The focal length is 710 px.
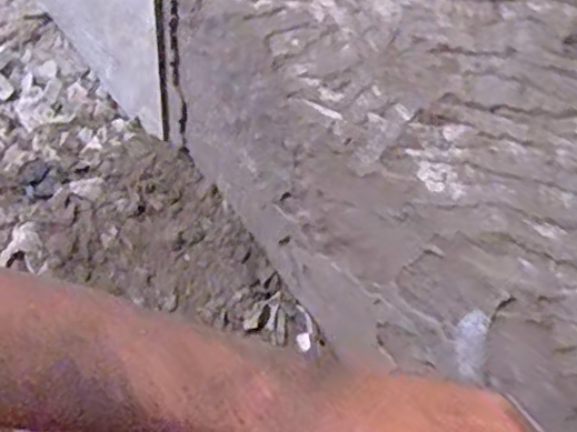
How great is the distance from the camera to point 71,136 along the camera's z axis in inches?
38.41

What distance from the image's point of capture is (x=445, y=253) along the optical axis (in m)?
0.538

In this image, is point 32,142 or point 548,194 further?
point 32,142

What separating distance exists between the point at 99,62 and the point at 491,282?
2.512 feet

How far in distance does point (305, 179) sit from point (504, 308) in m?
0.229

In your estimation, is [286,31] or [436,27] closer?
[436,27]

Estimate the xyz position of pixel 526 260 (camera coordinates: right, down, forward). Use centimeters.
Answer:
(14.9, 2.7, 47.2)

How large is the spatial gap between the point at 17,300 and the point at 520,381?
1.211 feet

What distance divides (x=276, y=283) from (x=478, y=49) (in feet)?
1.518

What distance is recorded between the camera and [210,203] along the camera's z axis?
84.5 cm

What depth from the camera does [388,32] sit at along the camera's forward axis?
468mm

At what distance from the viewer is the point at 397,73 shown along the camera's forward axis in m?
0.482

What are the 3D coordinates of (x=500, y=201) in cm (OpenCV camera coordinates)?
(13.2, -1.0, 46.5)

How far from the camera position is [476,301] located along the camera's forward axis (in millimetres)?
526

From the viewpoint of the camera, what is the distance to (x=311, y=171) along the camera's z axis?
65.3 centimetres

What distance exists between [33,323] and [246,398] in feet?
0.377

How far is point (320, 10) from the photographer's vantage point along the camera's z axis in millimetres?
519

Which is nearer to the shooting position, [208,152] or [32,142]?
[208,152]

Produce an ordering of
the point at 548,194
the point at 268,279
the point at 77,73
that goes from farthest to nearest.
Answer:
1. the point at 77,73
2. the point at 268,279
3. the point at 548,194

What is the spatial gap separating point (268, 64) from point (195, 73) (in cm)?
16.3

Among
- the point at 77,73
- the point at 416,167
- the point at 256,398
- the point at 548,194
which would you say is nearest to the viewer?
the point at 256,398

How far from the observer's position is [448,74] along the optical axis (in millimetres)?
437

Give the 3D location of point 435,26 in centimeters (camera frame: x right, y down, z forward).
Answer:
(8.6, -11.3, 42.6)
